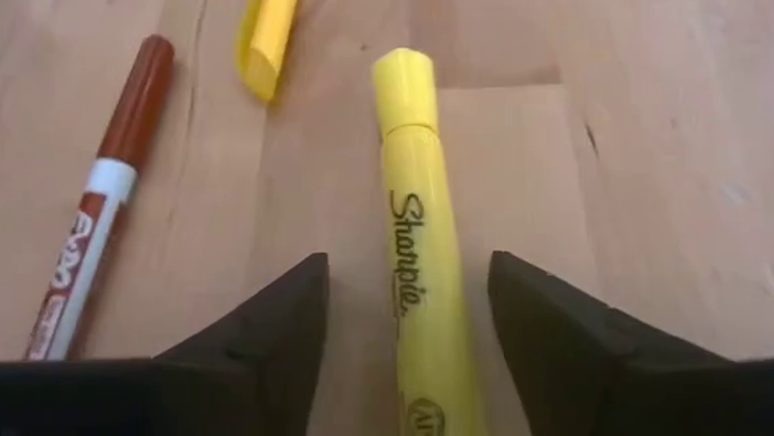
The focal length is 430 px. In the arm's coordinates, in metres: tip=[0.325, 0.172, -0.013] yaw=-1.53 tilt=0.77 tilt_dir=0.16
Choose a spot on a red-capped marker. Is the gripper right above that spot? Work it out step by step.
Red-capped marker: pixel (100, 202)
Where the gripper would land: (413, 271)
Offset right in the picture ~ -0.085 m
Offset up in the picture ~ 0.018 m
Picture right, in the arm's axes = (cos(yaw), sin(yaw)) = (cos(-1.53), sin(-1.53)) = (0.041, -0.999)
Picture up, in the arm's axes = (-sin(yaw), cos(yaw)) = (0.999, 0.041)
Move = offset right * picture right + offset up * picture up = -0.085 * (0.041, -0.999) + 0.018 * (0.999, 0.041) = (0.014, 0.086) m
New position = tip + move = (0.325, 0.172) + (0.014, 0.086) = (0.339, 0.258) m
Length of the move = sqrt(0.014**2 + 0.086**2) = 0.087 m
Lined up (within 0.02 m)? 0.087 >= 0.02, so no
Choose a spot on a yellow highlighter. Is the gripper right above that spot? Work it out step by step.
Yellow highlighter: pixel (415, 234)
Where the gripper would land: (413, 271)
Offset right in the picture ~ 0.001 m
Offset up in the picture ~ 0.005 m
Picture right, in the arm's axes = (cos(yaw), sin(yaw)) = (cos(-1.53), sin(-1.53)) = (0.041, -0.999)
Picture up, in the arm's axes = (-sin(yaw), cos(yaw)) = (0.999, 0.041)
Move = offset right * picture right + offset up * picture up = 0.001 * (0.041, -0.999) + 0.005 * (0.999, 0.041) = (0.005, -0.001) m
New position = tip + move = (0.325, 0.172) + (0.005, -0.001) = (0.330, 0.171) m
Length of the move = sqrt(0.005**2 + (-0.001)**2) = 0.005 m
Lined up (within 0.02 m)? 0.005 < 0.02, so yes
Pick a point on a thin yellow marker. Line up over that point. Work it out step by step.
Thin yellow marker: pixel (273, 22)
Where the gripper would land: (413, 271)
Offset right in the picture ~ -0.042 m
Offset up in the picture ~ 0.080 m
Picture right, in the arm's axes = (cos(yaw), sin(yaw)) = (cos(-1.53), sin(-1.53)) = (0.041, -0.999)
Picture up, in the arm's axes = (-sin(yaw), cos(yaw)) = (0.999, 0.041)
Move = offset right * picture right + offset up * picture up = -0.042 * (0.041, -0.999) + 0.080 * (0.999, 0.041) = (0.078, 0.045) m
New position = tip + move = (0.325, 0.172) + (0.078, 0.045) = (0.403, 0.217) m
Length of the move = sqrt(0.078**2 + 0.045**2) = 0.090 m
Lined up already (within 0.02 m)? 0.090 >= 0.02, so no
